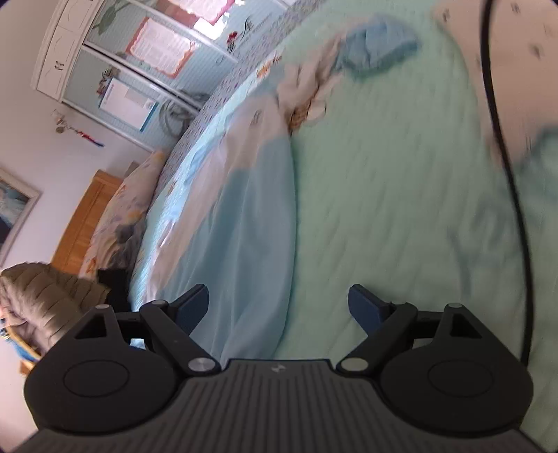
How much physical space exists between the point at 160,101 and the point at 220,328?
2700 mm

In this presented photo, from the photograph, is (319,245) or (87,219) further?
(87,219)

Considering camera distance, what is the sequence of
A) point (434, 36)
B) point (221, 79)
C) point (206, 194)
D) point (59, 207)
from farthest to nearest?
point (221, 79)
point (59, 207)
point (206, 194)
point (434, 36)

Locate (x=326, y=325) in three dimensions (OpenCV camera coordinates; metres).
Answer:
(0.027, 0.057, 0.143)

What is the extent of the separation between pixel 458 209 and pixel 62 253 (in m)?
2.02

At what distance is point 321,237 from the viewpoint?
17.8 cm

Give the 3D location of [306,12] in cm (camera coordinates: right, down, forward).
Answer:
(8.7, -71.0, 63.8)

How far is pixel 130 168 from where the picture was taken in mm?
2330

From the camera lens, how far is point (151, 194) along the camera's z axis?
1.52 metres

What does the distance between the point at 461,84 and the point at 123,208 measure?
1612mm

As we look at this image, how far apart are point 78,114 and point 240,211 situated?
10.093ft

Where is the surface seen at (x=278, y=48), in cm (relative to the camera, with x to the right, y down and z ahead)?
(-0.4, -50.2, 60.5)

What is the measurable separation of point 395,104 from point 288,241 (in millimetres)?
139

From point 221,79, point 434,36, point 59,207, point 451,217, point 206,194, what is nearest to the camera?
point 451,217

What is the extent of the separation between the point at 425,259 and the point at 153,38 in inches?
106.48

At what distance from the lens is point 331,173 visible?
199 mm

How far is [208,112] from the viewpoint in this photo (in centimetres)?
114.2

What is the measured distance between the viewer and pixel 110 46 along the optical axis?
1.66 m

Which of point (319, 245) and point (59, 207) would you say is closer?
point (319, 245)

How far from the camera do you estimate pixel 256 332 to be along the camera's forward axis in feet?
0.61

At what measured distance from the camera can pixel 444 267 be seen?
0.10m

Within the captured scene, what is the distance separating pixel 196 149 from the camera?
0.82 metres

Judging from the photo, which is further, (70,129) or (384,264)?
(70,129)
